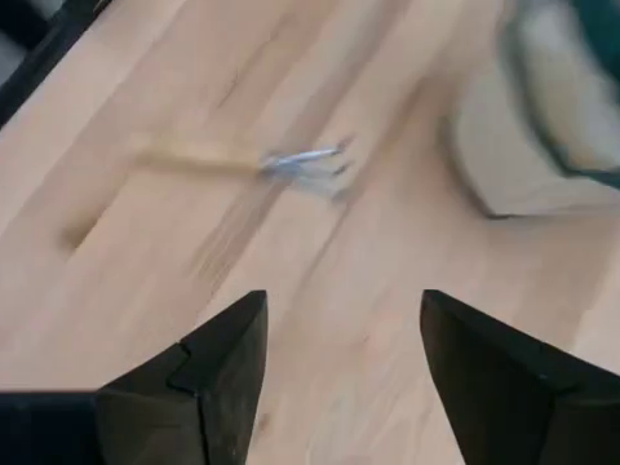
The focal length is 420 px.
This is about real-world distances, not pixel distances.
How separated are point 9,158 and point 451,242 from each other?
0.32m

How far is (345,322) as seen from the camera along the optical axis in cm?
29.0

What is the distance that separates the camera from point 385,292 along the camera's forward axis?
0.972 feet

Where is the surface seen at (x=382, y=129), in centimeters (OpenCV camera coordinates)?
(5.5, -7.8, 31.8)

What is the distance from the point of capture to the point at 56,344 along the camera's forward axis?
0.27 m

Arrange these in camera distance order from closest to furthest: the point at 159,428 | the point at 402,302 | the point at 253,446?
the point at 159,428
the point at 253,446
the point at 402,302

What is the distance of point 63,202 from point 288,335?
0.594ft

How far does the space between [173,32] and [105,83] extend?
0.211 feet

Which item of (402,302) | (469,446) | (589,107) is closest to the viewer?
(469,446)

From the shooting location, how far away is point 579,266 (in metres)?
0.32

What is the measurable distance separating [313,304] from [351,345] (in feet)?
0.13

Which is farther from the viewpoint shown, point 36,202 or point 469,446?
point 36,202

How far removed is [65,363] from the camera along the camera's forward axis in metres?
0.27

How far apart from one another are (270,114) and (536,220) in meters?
0.22

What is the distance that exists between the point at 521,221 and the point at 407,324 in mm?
119

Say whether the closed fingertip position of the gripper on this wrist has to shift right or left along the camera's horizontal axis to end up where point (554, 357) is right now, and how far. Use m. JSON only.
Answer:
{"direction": "right", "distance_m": 0.032}

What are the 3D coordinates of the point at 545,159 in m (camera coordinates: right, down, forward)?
(0.125, -0.039, 0.222)

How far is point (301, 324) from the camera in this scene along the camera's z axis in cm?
28.6

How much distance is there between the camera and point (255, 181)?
0.980 feet

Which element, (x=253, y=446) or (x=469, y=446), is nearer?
(x=469, y=446)

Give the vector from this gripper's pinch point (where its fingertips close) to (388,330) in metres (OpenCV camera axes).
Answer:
(0.046, 0.049, 0.183)

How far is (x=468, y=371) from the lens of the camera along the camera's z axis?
8.1cm

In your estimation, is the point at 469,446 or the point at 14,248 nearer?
the point at 469,446

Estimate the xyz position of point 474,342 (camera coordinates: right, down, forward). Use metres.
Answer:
(0.031, 0.021, 0.078)

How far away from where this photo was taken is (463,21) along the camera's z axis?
1.125ft

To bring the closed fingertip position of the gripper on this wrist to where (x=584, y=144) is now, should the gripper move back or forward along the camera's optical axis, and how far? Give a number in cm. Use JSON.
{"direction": "forward", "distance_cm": 9.0}

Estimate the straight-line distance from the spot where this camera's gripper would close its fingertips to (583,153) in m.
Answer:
0.17
